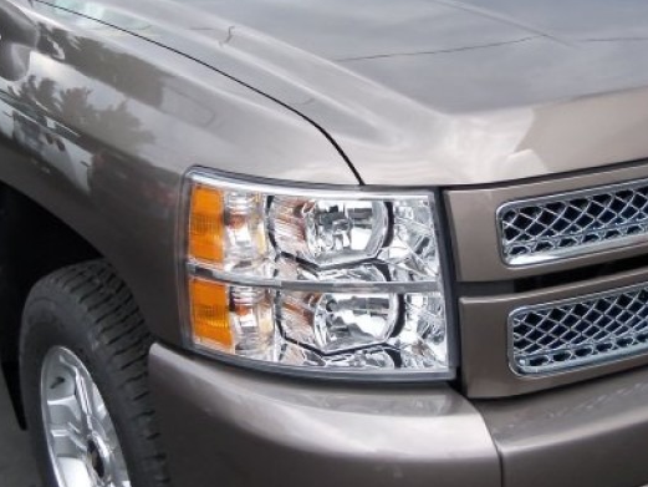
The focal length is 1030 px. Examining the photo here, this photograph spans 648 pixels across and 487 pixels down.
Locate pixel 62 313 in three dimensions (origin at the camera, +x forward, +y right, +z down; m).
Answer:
(2.22, -0.57, 0.15)

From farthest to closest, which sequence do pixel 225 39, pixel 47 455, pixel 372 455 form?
pixel 47 455 → pixel 225 39 → pixel 372 455

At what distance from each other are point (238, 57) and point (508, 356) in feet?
2.50

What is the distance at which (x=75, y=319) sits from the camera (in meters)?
2.18

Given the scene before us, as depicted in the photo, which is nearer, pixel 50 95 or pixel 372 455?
pixel 372 455

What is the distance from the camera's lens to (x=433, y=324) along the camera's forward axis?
1716mm

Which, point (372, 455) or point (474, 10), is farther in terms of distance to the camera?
point (474, 10)

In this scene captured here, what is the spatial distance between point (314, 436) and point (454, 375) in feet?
0.87

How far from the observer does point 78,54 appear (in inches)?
86.0

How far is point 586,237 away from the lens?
5.72 ft

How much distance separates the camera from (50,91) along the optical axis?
7.29 feet

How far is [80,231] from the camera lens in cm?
209

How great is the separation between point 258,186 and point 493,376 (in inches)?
19.8

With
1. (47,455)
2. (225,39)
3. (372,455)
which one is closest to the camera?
(372,455)

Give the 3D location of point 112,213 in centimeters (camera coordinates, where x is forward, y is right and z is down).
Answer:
(195, -40, -6)

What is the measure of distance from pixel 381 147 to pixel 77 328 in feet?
2.77

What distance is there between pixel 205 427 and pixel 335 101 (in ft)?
1.97

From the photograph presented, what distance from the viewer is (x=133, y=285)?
6.31 feet

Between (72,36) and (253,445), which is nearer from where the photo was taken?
(253,445)

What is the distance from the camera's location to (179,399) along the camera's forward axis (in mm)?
1786

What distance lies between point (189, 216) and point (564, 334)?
675mm

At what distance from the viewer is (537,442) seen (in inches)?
65.6

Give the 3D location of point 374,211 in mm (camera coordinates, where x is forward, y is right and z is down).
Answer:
(1677, 83, -53)
